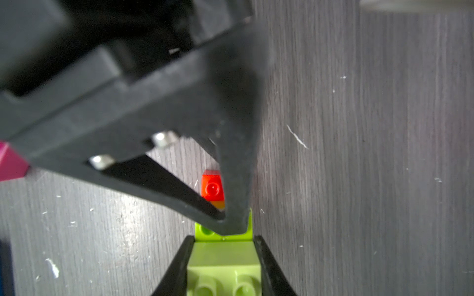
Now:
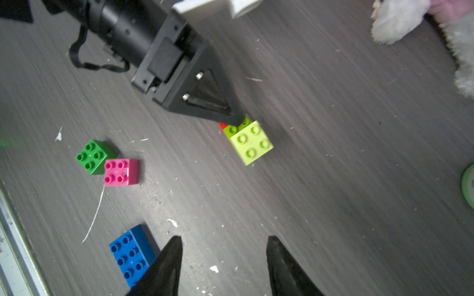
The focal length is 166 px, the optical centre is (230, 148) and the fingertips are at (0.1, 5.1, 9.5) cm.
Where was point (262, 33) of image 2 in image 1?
[358, 70]
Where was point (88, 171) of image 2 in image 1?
out of view
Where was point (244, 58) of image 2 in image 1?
[304, 91]
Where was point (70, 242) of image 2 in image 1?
out of view
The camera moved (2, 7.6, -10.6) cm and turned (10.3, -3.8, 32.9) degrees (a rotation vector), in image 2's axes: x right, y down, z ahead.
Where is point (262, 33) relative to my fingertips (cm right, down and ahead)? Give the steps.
Same point in image 1: (358, 70)
Lens distortion: small
With the camera's turn undone = (358, 70) rotated by (-10.3, 3.8, -32.9) degrees = (309, 45)
Disparity in x = 309 - 262 = 47 px
Pixels from centre = 309 - 230 = 79 px
Depth = (focal length × move right - pixels from centre × move ahead) / disparity = (166 × 2 - 79 × (-10.6)) / 47 = (332 - (-837.4)) / 47 = 1169.4 / 47 = 24.9 cm
Right of the camera ≈ 4.9 cm
Down from the camera ≈ -16.2 cm
From the fingertips = (right, down, depth) - fingertips = (4.9, -16.2, 24.9) - (0.1, 5.1, 9.5) = (4.8, -21.3, 15.4) cm
Would the fingertips close on that exact spot? no
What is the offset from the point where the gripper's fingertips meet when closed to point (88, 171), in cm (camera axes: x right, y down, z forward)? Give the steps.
Same point in image 1: out of view, so can't triangulate
Estimated depth ≈ 21.3 cm
Right of the camera ≈ -18.1 cm
Down from the camera ≈ 2.7 cm
From the fingertips = (right, down, depth) - fingertips = (-18.1, 2.7, 21.3) - (0.1, 5.1, 9.5) = (-18.2, -2.4, 11.8) cm
Would the fingertips close on that exact spot? no
